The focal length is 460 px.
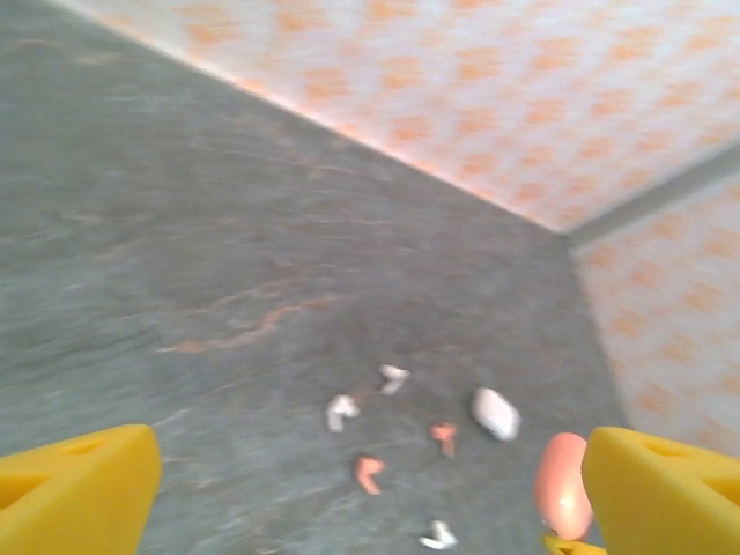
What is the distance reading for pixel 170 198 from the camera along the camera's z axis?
404 mm

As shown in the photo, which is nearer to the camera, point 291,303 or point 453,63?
point 291,303

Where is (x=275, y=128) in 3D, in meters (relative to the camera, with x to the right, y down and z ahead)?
(-0.102, -0.172, 0.523)

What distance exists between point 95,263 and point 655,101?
72.2 cm

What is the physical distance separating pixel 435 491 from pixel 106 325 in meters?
0.34

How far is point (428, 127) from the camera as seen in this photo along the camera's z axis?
638mm

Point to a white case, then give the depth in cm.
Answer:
(494, 413), 51.9 cm

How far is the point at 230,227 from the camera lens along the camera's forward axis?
1.411 feet

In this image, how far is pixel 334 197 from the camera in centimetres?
53.7

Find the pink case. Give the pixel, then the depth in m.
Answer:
(562,483), 0.214 m

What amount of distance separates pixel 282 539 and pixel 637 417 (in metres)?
0.70

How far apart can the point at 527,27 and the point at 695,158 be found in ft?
1.49

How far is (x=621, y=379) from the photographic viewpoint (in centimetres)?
82.0

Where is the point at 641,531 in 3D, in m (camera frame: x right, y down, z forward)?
(0.053, 0.048, 0.086)

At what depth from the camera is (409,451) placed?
0.45 m

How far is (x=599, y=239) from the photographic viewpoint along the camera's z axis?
89.8cm

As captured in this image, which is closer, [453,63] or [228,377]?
[228,377]

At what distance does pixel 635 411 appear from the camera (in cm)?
79.1

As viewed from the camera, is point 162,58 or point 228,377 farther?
point 162,58
